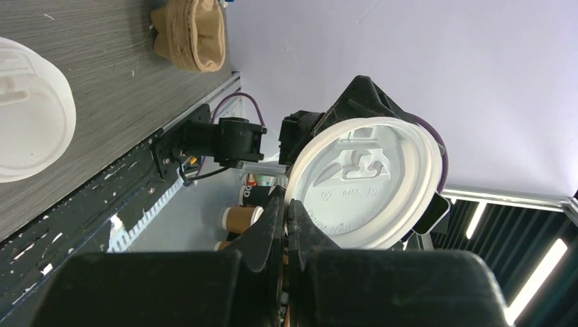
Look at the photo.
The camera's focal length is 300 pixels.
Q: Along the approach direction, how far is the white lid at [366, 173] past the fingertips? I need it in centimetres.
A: About 2.2 centimetres.
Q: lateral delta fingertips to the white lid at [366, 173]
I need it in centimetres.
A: Right: 4.6 centimetres.
